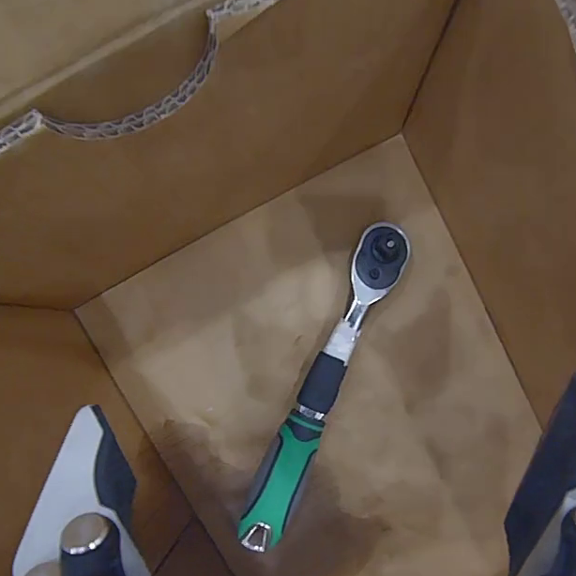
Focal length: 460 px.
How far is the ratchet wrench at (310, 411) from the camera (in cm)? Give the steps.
Physical size ≈ 20.0 cm
Opposite edges: (248, 550), (394, 226)
Apparent size = √((394 - 248)² + (550 - 226)²) = 355 px
Distance = focal length × physical size / apparent size = 460 × 20.0 / 355 = 25.9 cm
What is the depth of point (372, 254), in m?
0.244
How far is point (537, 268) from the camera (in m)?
0.194
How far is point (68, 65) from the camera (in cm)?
10.5
